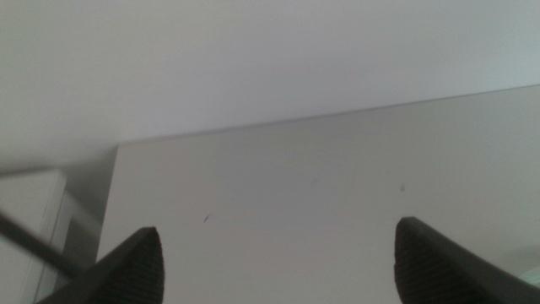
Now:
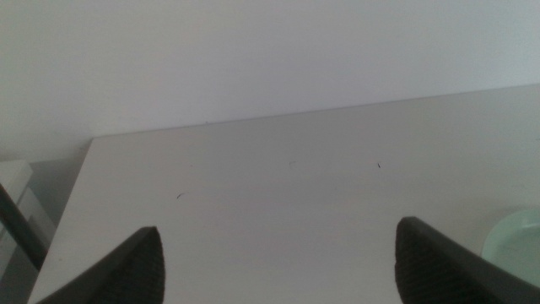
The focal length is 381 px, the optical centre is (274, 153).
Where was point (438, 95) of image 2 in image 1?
[464, 87]
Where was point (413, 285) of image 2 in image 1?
on the gripper
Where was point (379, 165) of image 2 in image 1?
[396, 183]
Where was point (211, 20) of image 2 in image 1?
[215, 39]
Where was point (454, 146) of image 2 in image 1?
[476, 156]
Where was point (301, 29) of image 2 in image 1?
[314, 40]
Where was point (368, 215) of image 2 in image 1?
[383, 247]
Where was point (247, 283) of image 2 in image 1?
out of view
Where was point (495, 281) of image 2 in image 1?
on the gripper
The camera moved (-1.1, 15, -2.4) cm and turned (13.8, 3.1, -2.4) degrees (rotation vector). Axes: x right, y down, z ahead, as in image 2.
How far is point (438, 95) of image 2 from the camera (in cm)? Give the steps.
In image 1: (464, 87)
Lens distortion: small
Without the rotation = (464, 87) rotated by (-13.8, -3.1, 2.4) degrees = (438, 187)
Parallax in y = 187 - 95 = 92 px
Pixels from centre = 187 - 153 = 34 px
Depth = (focal length * move down - pixels from centre * move ahead) / parallax = (381 * 15 - 34 * (-2.4)) / 92 = (5715 - (-81.6)) / 92 = 5796.6 / 92 = 63.0 cm
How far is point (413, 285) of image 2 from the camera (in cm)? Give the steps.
In image 1: it moves with the camera, so can't triangulate
Estimated depth ~ 10.6 cm
